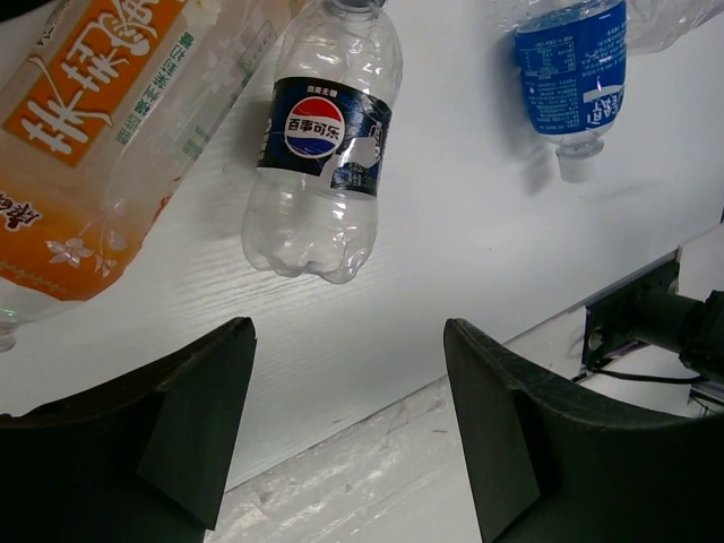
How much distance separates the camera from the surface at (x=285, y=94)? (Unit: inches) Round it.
7
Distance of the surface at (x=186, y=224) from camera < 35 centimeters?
Yep
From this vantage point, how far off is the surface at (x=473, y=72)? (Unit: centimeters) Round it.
29
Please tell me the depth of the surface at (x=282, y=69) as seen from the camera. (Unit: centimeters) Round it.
20
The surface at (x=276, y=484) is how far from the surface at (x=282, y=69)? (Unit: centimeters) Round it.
25
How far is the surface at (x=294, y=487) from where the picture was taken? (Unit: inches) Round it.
12
